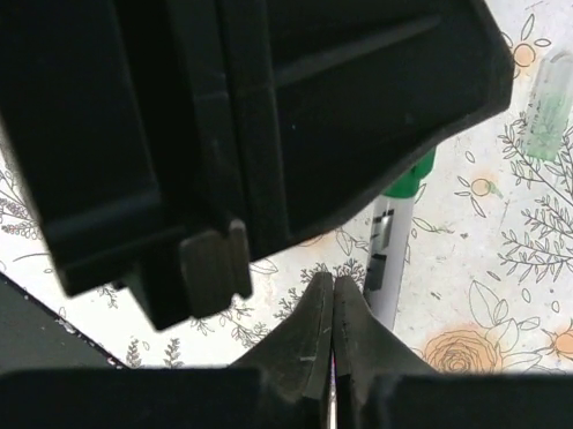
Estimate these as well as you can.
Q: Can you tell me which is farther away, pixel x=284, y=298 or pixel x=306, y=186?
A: pixel x=284, y=298
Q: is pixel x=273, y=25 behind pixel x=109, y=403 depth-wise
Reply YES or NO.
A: YES
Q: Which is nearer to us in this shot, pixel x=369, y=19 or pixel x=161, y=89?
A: pixel x=161, y=89
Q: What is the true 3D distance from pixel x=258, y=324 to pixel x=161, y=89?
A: 20.0 cm
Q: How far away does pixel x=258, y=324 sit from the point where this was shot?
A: 24.1 cm
